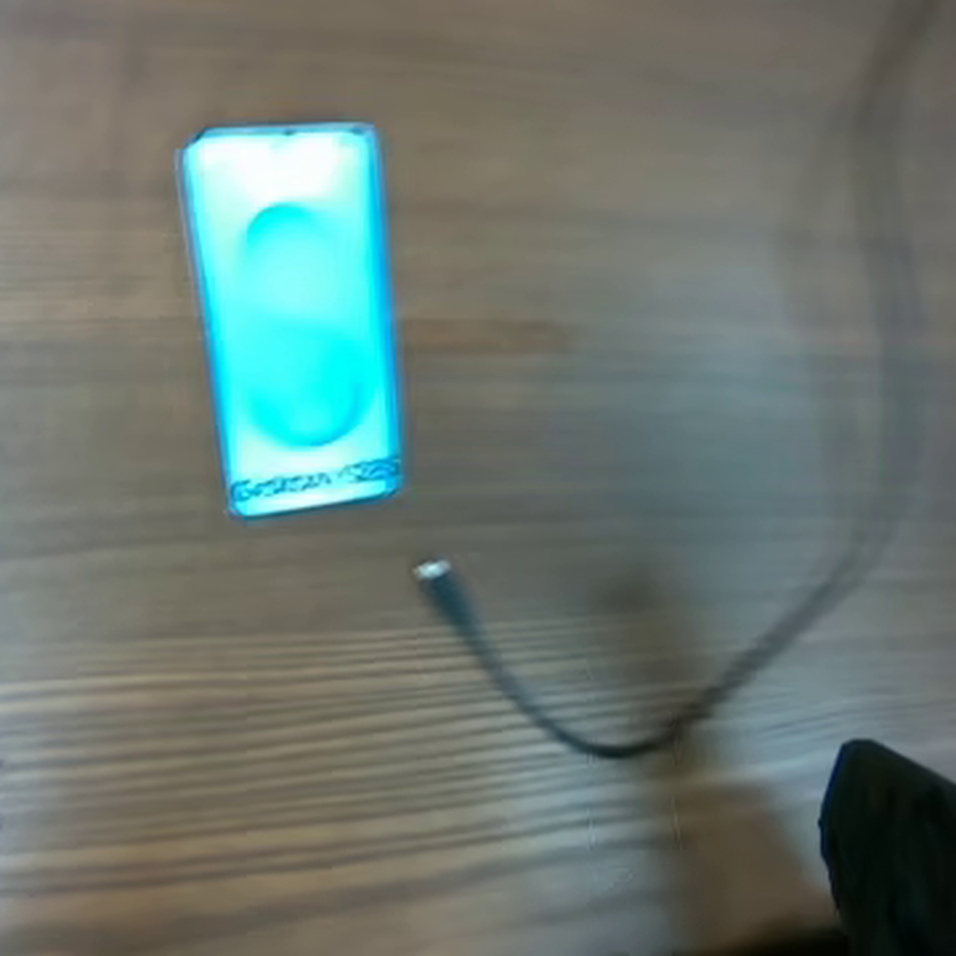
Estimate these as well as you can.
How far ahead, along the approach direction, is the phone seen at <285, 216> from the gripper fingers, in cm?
Roughly 26 centimeters.

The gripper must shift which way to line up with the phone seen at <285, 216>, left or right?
Left.

